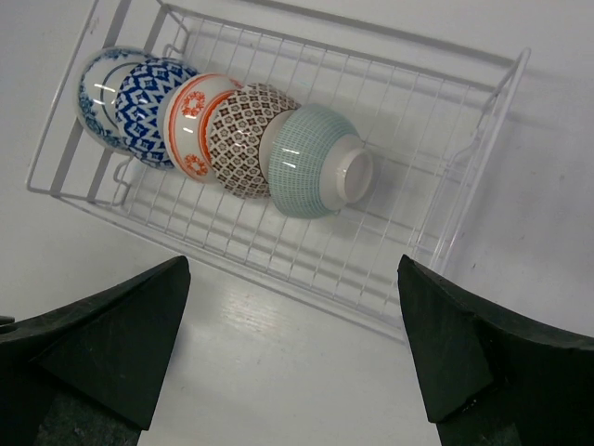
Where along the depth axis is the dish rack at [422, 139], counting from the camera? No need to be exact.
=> About 42 centimeters.
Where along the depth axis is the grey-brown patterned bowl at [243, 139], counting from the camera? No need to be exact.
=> About 32 centimeters.
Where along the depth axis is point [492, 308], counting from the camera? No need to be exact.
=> About 9 centimeters.
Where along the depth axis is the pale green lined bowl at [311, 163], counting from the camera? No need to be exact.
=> About 31 centimeters.
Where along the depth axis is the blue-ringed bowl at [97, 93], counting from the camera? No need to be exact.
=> About 36 centimeters.
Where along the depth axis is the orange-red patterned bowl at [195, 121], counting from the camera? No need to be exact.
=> About 33 centimeters.
